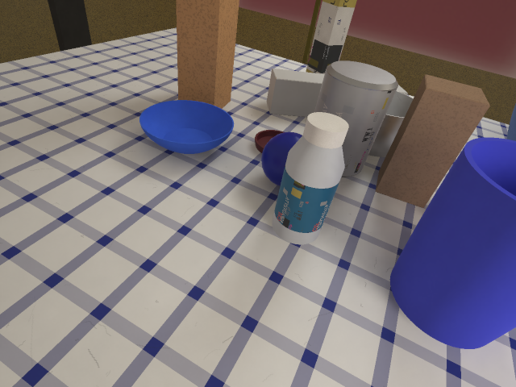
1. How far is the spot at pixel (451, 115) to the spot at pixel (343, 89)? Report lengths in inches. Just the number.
3.9
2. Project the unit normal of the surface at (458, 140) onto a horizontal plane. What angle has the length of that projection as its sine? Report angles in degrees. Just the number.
90
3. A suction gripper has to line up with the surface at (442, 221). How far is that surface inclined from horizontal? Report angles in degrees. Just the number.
88
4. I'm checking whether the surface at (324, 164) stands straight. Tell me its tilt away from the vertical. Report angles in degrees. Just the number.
24
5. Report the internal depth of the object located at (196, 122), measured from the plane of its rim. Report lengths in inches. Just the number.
1.1
